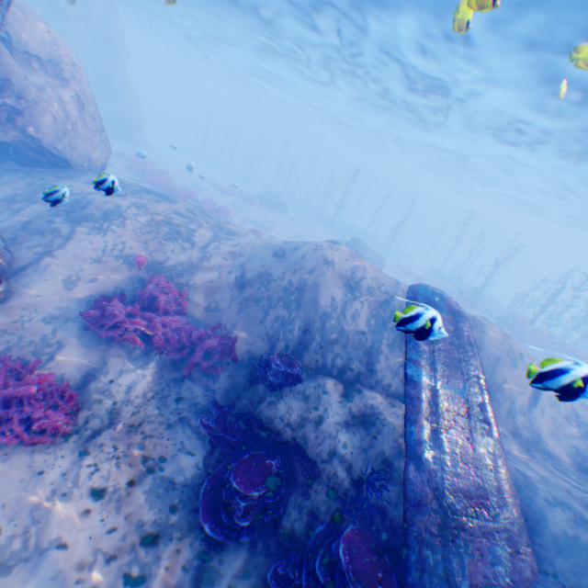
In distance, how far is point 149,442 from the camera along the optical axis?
223 inches

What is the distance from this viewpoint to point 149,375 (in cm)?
660

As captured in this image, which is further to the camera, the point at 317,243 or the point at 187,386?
the point at 317,243

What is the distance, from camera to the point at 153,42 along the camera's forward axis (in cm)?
4434

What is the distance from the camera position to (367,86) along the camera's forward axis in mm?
23359

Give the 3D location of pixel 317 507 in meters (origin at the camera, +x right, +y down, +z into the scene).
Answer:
(0.43, 3.88, 5.34)

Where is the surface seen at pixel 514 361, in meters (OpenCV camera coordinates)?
(6.41, 1.96, 8.53)

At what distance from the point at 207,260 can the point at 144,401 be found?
4.64m

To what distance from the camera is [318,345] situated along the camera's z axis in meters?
8.07

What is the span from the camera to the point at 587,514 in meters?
5.56

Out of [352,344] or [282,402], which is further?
[352,344]

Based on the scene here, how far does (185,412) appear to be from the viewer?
6.38m

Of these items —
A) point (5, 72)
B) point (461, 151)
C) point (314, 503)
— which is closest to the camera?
point (314, 503)

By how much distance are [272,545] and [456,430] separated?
12.6 feet

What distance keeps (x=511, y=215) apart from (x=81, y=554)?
220 feet

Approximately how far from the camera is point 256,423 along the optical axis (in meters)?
5.88

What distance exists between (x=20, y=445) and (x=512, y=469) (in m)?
9.23

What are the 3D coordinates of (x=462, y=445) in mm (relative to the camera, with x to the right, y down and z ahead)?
(3087, 2767, 5383)

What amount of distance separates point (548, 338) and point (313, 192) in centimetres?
4197

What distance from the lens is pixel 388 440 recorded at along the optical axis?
5.95 meters

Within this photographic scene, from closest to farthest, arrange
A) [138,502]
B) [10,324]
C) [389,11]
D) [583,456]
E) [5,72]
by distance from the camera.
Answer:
[138,502] < [10,324] < [583,456] < [5,72] < [389,11]

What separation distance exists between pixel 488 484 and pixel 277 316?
5.65 metres
